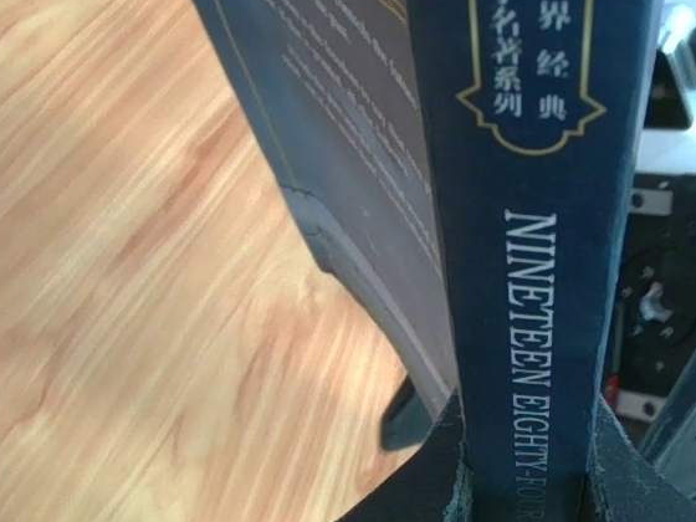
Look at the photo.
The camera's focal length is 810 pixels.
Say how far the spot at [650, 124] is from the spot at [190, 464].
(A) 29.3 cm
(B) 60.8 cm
(A) 29.3 cm
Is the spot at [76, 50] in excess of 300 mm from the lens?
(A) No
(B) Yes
(B) Yes
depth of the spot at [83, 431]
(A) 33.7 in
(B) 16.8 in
(B) 16.8 in
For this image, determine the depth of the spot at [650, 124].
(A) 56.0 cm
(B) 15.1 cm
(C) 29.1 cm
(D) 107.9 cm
(C) 29.1 cm
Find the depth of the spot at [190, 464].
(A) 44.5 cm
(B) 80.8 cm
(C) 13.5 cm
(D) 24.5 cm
(A) 44.5 cm
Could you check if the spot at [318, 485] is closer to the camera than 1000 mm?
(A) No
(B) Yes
(B) Yes
